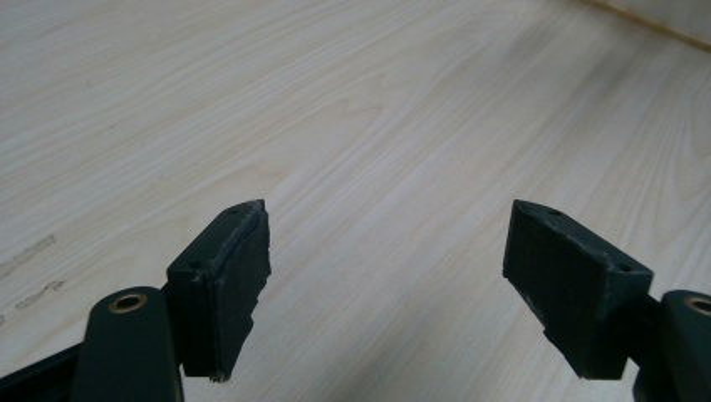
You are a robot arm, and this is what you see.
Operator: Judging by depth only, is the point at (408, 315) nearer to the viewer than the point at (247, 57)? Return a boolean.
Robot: True
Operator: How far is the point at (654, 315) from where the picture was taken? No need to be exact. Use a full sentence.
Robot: From the look of it, the point at (654, 315) is 7 cm from the camera.
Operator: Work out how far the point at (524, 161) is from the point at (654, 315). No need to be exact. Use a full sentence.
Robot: From the point at (524, 161) to the point at (654, 315) it is 16 cm.
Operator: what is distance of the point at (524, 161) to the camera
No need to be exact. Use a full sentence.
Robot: From where the picture was taken, the point at (524, 161) is about 21 cm away.
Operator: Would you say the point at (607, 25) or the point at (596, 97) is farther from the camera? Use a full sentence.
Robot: Checking the point at (607, 25) against the point at (596, 97), the farther from the camera turns out to be the point at (607, 25).
